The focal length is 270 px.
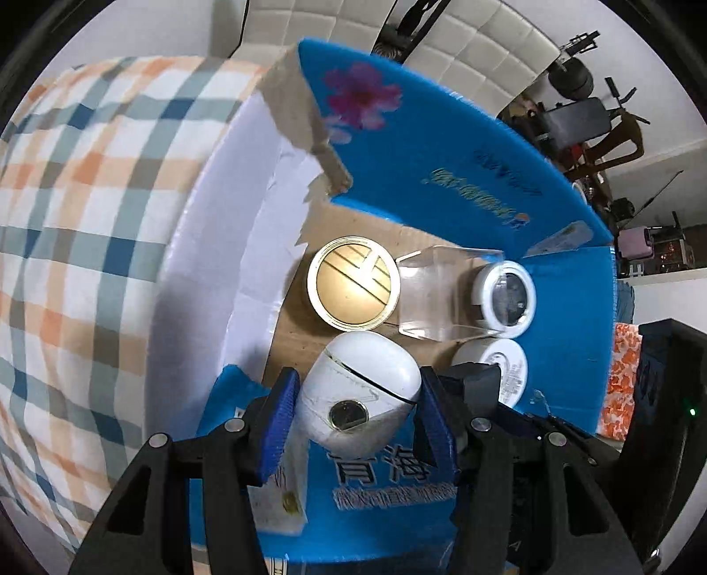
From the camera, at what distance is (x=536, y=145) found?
3.654ft

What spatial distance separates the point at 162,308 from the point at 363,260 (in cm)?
12.9

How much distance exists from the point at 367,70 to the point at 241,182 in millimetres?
93

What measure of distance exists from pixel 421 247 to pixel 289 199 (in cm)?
12.2

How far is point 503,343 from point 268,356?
190 millimetres

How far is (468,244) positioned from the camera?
242 mm

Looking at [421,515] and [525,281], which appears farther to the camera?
[525,281]

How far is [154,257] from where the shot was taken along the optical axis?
16.4 centimetres

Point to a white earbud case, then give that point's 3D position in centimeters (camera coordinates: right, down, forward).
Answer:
[360, 395], at (0.2, 3.7, 10.1)

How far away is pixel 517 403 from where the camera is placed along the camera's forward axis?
0.779 ft

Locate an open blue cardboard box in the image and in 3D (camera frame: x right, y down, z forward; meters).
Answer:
[442, 149], at (0.058, -0.101, 0.155)

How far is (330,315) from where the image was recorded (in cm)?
17.4

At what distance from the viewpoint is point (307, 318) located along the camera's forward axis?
195mm

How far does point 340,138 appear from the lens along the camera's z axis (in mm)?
156

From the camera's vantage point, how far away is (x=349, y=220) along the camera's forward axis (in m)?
0.21

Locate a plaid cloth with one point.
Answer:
(88, 222)

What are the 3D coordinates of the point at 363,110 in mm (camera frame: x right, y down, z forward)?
(5, -115, 135)

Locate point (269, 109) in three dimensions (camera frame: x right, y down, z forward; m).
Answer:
(-0.042, -0.094, 0.104)

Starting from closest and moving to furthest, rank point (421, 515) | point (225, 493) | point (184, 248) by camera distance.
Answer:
point (225, 493) → point (184, 248) → point (421, 515)

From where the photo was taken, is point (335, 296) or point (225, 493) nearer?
point (225, 493)
